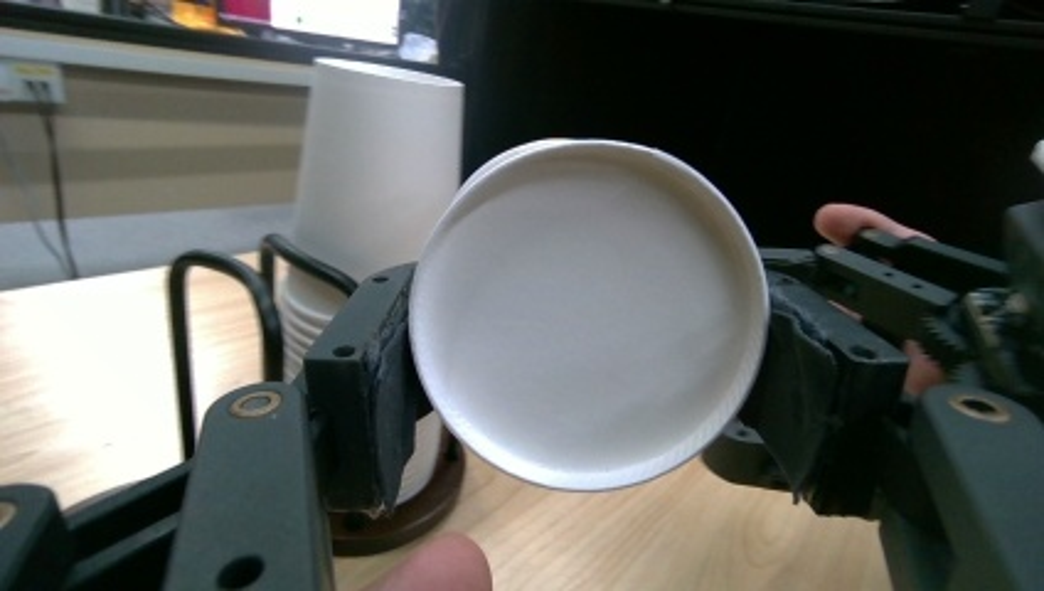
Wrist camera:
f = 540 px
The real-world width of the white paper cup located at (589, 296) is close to 6.0 centimetres.
